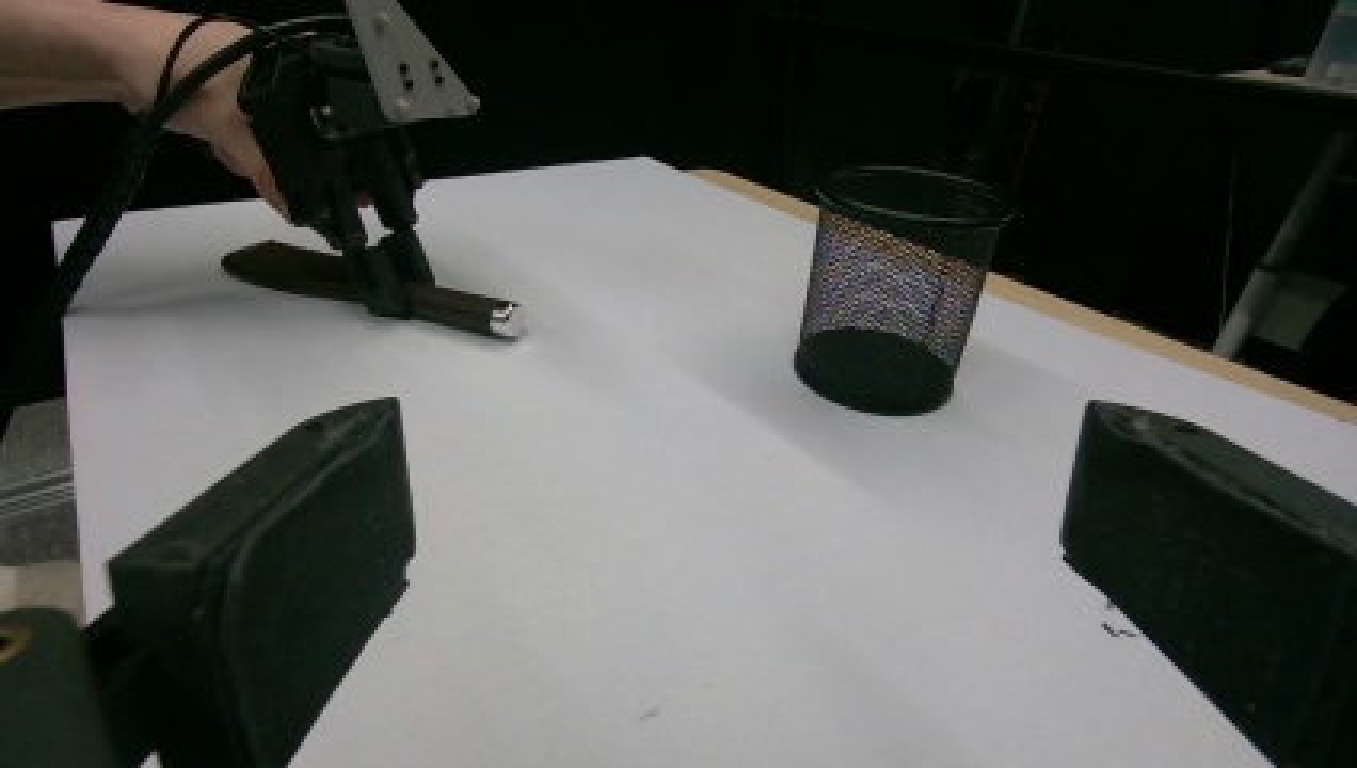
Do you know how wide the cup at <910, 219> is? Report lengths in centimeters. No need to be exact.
8 centimeters
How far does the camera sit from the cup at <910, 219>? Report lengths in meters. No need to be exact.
0.29 meters
